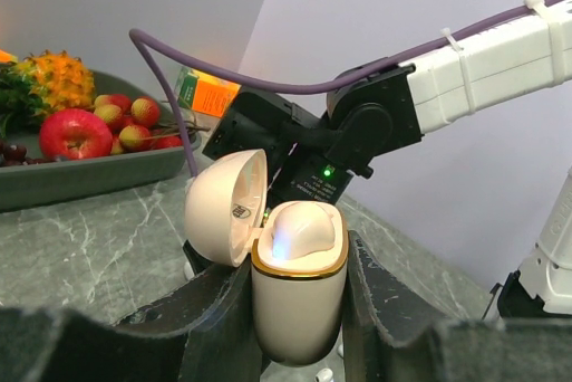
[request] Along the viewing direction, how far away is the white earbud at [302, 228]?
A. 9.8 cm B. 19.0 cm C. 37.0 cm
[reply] A
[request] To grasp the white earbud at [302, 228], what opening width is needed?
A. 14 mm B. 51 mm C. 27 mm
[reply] A
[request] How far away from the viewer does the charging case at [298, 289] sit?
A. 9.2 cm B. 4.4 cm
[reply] A
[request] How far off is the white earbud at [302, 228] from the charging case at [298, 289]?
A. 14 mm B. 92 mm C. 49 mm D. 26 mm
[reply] A
